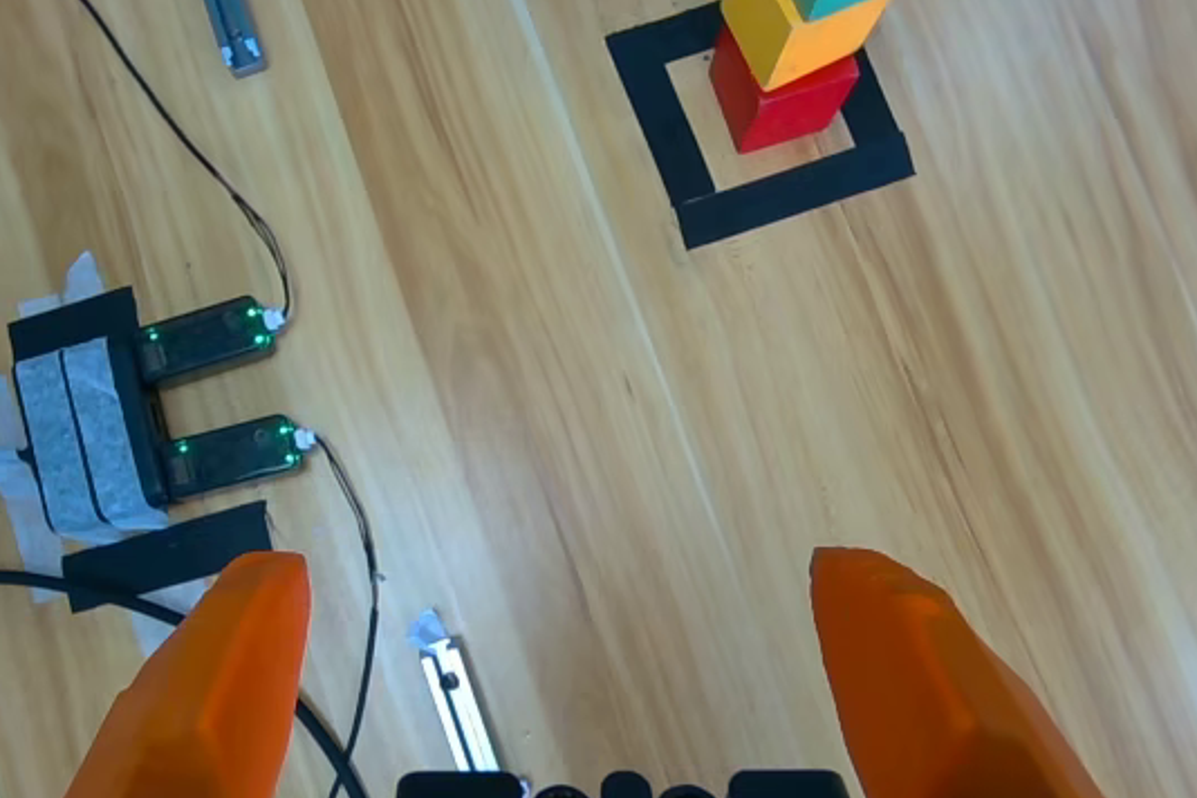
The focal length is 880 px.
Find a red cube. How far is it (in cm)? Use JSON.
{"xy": [763, 119], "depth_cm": 34.2}
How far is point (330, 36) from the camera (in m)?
0.379
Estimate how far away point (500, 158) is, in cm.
37.3
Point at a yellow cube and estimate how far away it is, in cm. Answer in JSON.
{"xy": [783, 43], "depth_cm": 29.8}
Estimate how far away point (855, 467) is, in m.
0.359
